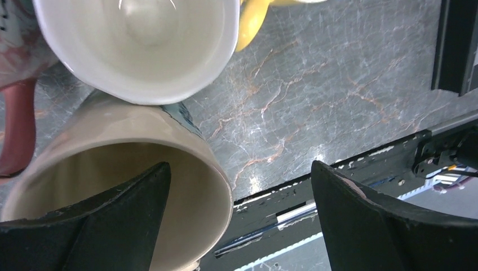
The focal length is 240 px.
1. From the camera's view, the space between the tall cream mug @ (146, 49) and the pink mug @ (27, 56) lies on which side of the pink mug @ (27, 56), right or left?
right
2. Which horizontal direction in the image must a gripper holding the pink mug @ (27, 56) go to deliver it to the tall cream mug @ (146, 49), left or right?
right
